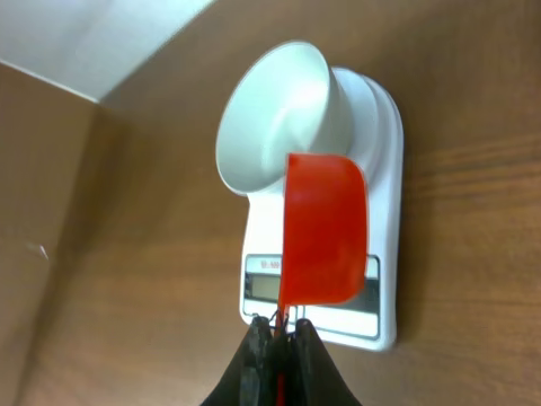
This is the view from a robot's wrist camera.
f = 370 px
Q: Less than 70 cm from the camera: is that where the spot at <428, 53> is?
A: Yes
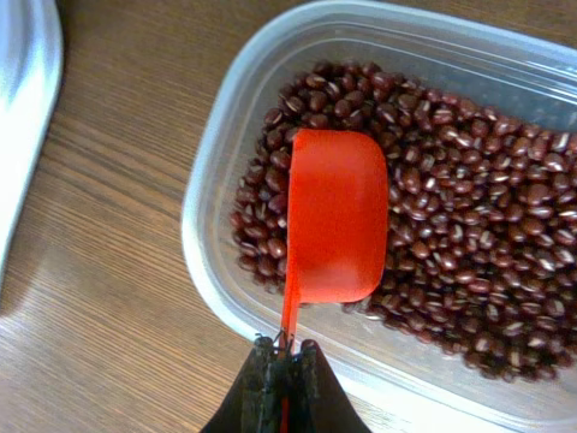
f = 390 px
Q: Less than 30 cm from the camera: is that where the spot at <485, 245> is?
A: Yes
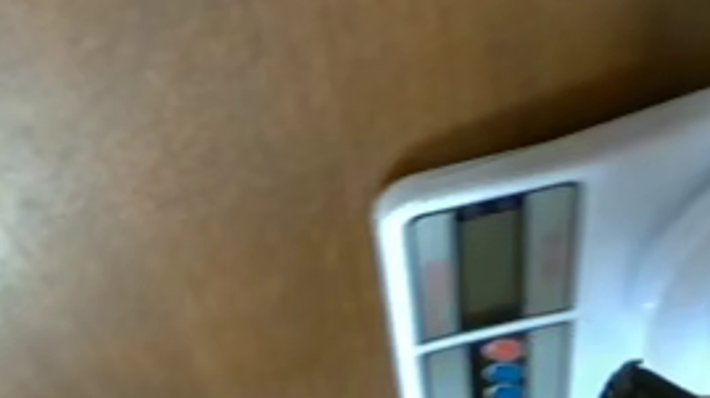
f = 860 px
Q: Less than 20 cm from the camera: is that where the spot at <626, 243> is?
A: No
